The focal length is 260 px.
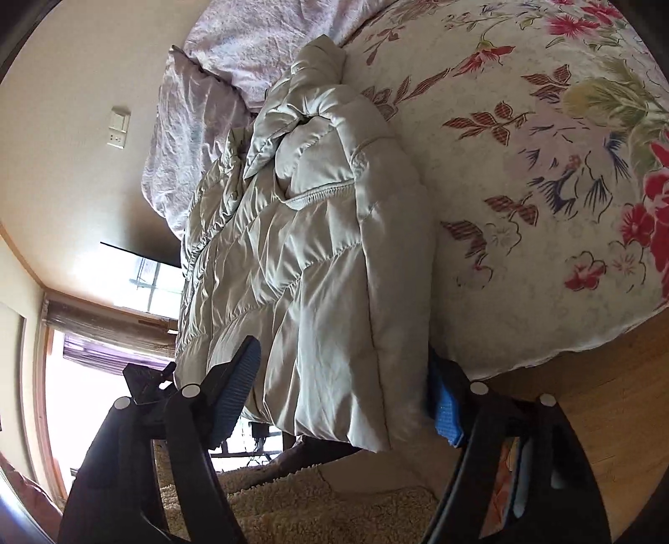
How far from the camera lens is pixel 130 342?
8.056 feet

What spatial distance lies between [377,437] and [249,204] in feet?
0.849

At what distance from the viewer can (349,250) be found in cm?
12.3

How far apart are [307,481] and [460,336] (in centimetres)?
20.7

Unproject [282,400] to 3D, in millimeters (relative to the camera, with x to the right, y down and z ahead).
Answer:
(-31, 80, 145)

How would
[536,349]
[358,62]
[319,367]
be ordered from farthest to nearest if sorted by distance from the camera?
1. [358,62]
2. [319,367]
3. [536,349]

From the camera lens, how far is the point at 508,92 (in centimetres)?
9.9

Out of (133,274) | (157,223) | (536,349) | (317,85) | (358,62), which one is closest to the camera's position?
(536,349)

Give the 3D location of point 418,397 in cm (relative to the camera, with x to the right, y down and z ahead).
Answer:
(3.5, 5.0, 9.2)

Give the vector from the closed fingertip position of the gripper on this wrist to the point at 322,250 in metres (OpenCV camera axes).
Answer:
(-0.007, -0.049, 0.013)

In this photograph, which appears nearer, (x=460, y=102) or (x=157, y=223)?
(x=460, y=102)

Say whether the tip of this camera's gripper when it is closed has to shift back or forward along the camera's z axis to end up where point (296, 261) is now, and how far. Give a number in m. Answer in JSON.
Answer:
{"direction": "forward", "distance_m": 0.033}

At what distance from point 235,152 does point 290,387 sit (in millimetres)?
290

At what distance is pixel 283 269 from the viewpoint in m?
0.177

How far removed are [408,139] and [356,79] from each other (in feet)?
0.526

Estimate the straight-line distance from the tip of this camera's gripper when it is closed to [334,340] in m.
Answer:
0.020

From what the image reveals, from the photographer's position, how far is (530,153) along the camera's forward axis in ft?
0.294

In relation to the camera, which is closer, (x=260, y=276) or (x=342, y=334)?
(x=342, y=334)

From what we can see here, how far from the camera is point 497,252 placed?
0.099 m

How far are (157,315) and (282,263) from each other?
10.804 ft

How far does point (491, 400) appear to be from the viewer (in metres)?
0.067

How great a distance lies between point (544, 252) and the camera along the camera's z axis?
8.1 cm

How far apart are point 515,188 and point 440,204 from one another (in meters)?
0.044

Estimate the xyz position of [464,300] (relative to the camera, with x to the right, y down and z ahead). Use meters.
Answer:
(0.060, 0.013, 0.107)

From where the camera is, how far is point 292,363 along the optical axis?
0.470 feet

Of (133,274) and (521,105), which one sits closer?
(521,105)

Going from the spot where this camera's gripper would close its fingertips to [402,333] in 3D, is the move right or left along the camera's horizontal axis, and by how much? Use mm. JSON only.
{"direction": "right", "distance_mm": 26}
